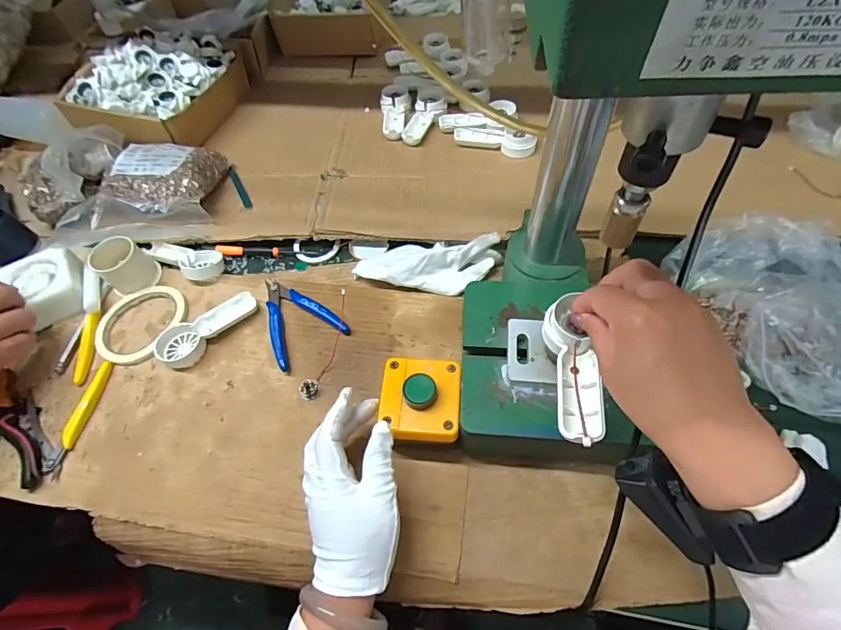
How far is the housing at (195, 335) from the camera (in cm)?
48.0
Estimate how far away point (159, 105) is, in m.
0.607
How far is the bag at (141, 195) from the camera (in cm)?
56.4
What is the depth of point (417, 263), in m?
0.487
